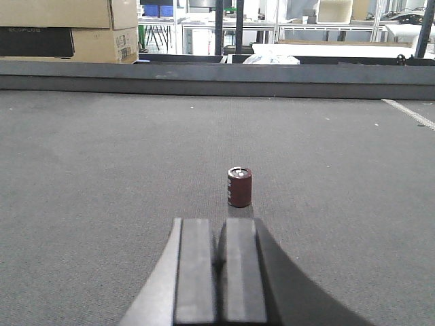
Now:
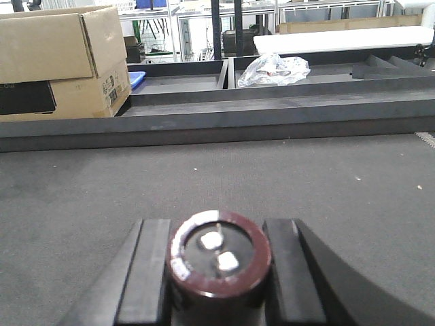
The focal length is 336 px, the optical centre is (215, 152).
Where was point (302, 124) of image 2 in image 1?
[286, 84]
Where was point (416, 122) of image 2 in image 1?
[383, 89]
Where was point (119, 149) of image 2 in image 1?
[125, 94]
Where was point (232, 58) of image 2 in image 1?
[231, 55]
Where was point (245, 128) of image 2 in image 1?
[237, 84]
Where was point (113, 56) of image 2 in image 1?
[128, 18]
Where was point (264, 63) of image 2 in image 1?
[259, 58]
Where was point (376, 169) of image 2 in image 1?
[344, 115]
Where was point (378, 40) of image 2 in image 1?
[365, 52]
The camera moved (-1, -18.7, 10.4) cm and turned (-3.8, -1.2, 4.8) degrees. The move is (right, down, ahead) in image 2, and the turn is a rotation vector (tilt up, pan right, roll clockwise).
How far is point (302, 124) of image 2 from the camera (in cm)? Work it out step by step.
Match in image 1: (286, 84)
Lens distortion: small
Corrected for the turn = (286, 84) rotated by (3.8, 1.2, -4.8) degrees = (288, 54)
Parallax in y = 54 - 124 = -70 px
Pixels from centre = 54 - 152 = -98 px
Depth = (focal length * move down - pixels from centre * move ahead) / parallax = (336 * (-18.7) - (-98) * 10.4) / (-70) = (-6283.2 - (-1019.2)) / (-70) = -5264 / (-70) = 75.2 cm
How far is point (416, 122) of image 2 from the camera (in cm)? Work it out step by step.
Match in image 1: (383, 89)
Lens distortion: small
Corrected for the turn = (383, 89) rotated by (3.8, 1.2, -4.8) degrees = (388, 50)
Parallax in y = 50 - 122 = -72 px
Pixels from centre = 50 - 152 = -102 px
Depth = (focal length * move down - pixels from centre * move ahead) / parallax = (336 * (-18.7) - (-102) * 10.4) / (-72) = (-6283.2 - (-1060.8)) / (-72) = -5222.4 / (-72) = 72.5 cm
